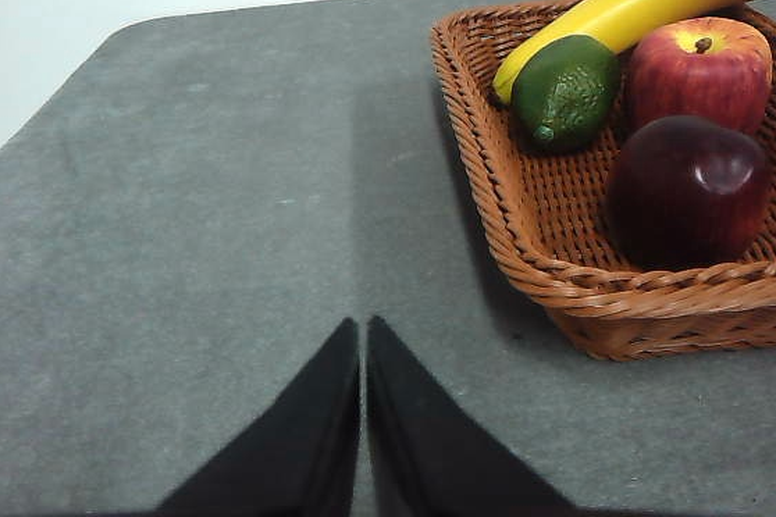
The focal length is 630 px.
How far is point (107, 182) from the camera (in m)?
0.414
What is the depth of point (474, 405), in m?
0.243
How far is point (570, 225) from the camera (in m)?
0.314
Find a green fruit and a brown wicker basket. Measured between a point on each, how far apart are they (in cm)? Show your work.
Green fruit: at (565, 92), depth ≈ 33.7 cm
Brown wicker basket: at (620, 312), depth ≈ 20.1 cm
Difference in the image plane ≈ 9.3 cm
Depth difference = 33.7 - 20.1 = 13.6 cm
Total distance = √(difference in the image plane² + depth difference²) = √(9.3² + 13.6²) = 16.5 cm
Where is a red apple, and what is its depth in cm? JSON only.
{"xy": [707, 66], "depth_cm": 30.5}
